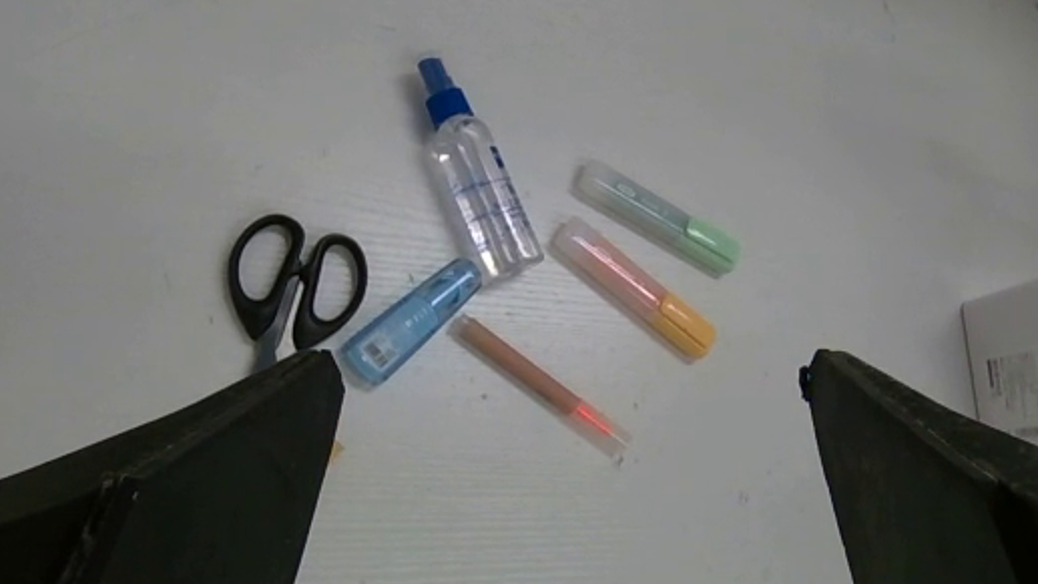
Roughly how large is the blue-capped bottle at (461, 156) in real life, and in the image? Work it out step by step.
Actual size ~ 12.6 cm
Endpoints: (422, 63), (512, 273)
Size in the image = sqrt((512 - 422)**2 + (273 - 63)**2) = 228 px
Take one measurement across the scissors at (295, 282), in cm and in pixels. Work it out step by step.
Actual size ~ 6.5 cm
Endpoints: (232, 303), (363, 260)
Size in the image = sqrt((363 - 232)**2 + (303 - 260)**2) = 138 px
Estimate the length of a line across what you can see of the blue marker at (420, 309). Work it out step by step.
Actual size ~ 8.6 cm
Endpoints: (352, 374), (471, 261)
Size in the image = sqrt((471 - 352)**2 + (374 - 261)**2) = 164 px
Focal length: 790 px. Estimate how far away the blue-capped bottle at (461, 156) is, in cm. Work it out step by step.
Depth = focal length * actual size / size in the image = 790 * 12.6 / 228 = 43.7 cm
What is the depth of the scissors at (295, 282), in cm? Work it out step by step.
Depth = focal length * actual size / size in the image = 790 * 6.5 / 138 = 37.2 cm
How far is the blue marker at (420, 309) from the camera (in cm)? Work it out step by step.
Depth = focal length * actual size / size in the image = 790 * 8.6 / 164 = 41.4 cm
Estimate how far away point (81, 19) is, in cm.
36.4
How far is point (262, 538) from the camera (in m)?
0.117
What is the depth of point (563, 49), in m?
0.500
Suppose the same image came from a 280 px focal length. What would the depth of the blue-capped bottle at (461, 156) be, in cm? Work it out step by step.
Depth = focal length * actual size / size in the image = 280 * 12.6 / 228 = 15.5 cm
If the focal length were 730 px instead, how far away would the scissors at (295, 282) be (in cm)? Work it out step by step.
Depth = focal length * actual size / size in the image = 730 * 6.5 / 138 = 34.4 cm
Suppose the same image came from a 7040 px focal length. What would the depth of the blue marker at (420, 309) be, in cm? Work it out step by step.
Depth = focal length * actual size / size in the image = 7040 * 8.6 / 164 = 369.2 cm
